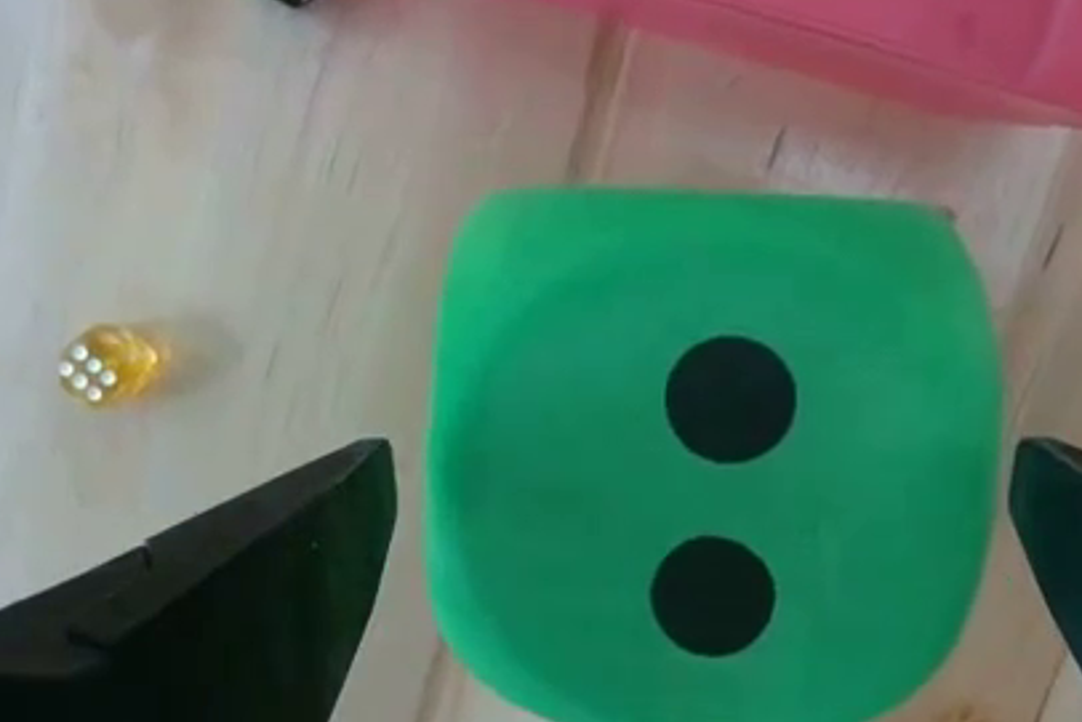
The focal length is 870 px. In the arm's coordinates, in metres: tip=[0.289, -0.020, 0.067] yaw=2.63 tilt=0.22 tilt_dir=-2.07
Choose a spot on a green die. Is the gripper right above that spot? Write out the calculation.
Green die: pixel (712, 464)
Going straight down, the gripper lands at: (710, 469)
Error right in the picture ≈ 0.000 m
Error up in the picture ≈ 0.002 m
Picture right, in the arm's axes = (cos(yaw), sin(yaw)) = (cos(2.63), sin(2.63)) = (-0.872, 0.490)
Picture up, in the arm's axes = (-sin(yaw), cos(yaw)) = (-0.490, -0.872)
Move = error right × picture right + error up × picture up = 0.000 × (-0.872, 0.490) + 0.002 × (-0.490, -0.872) = (-0.001, -0.002) m
Goal = tip + move = (0.289, -0.020) + (-0.001, -0.002) = (0.288, -0.022) m
Distance to move = √((-0.001)² + (-0.002)²) = 0.002 m
Lined up (within 0.02 m)? 0.002 < 0.02, so yes
